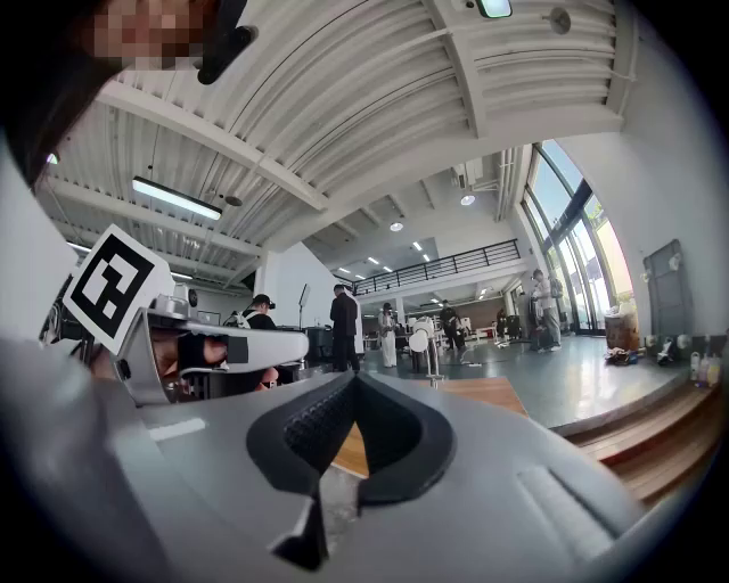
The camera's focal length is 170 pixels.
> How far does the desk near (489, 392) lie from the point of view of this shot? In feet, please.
2.6 ft
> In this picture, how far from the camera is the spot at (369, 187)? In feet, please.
5.8 ft
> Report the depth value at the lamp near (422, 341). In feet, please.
1.4 ft
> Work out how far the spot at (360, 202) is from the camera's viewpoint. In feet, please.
6.4 ft
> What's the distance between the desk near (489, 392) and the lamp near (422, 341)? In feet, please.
2.7 ft
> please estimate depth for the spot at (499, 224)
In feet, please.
18.1 ft
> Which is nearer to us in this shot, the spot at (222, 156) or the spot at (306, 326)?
The spot at (222, 156)
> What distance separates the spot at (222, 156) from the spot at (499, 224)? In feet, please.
26.9 ft
